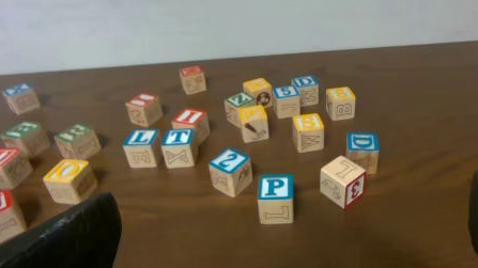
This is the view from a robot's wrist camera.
the pale wooden cube @ <71, 180> forward offset from the gripper tips along the approach axis: 7.1 inches
sensor-to-red-faced cube @ <3, 168> distance: 13.3 inches
the pale wooden cube @ <71, 180> left-right offset relative to the gripper: left by 8.0 inches
side shift to align with the red-faced cube @ <3, 168>: left by 11.2 inches
